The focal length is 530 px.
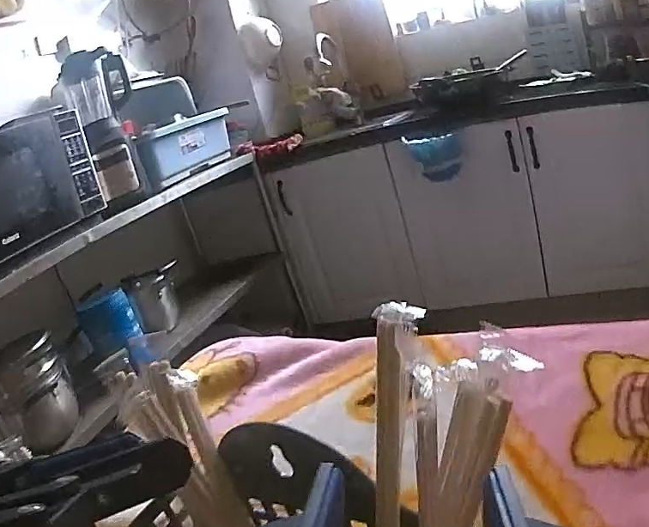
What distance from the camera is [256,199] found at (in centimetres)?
179.4

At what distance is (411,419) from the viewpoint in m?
0.178

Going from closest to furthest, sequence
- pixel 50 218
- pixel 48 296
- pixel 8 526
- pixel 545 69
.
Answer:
pixel 8 526, pixel 50 218, pixel 48 296, pixel 545 69

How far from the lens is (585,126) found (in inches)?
52.45

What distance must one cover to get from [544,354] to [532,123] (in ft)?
3.652

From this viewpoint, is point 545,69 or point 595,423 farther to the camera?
point 545,69

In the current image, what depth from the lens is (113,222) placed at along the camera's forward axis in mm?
1161

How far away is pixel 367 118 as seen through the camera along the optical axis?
6.661ft

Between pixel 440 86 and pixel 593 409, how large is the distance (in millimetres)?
1315

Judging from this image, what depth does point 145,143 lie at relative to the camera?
1378 mm

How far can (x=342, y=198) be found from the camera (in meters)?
1.703

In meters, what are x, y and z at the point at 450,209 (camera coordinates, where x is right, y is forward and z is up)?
(0.379, 1.581, 0.169)

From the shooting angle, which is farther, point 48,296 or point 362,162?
point 362,162

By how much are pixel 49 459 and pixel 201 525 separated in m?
0.075

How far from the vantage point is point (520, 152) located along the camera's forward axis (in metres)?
1.434

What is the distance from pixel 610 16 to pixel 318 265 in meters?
1.397

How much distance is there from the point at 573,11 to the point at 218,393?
72.43 inches

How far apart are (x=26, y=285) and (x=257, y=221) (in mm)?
813

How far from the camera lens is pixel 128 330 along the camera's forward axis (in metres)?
1.157

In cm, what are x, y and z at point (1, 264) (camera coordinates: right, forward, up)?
(-64.8, 91.1, 2.6)

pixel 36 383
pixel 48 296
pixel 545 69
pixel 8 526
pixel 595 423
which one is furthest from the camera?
pixel 545 69

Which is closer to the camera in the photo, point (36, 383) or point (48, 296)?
point (36, 383)

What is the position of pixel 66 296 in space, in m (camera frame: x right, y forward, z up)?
(-0.766, 1.426, -0.068)
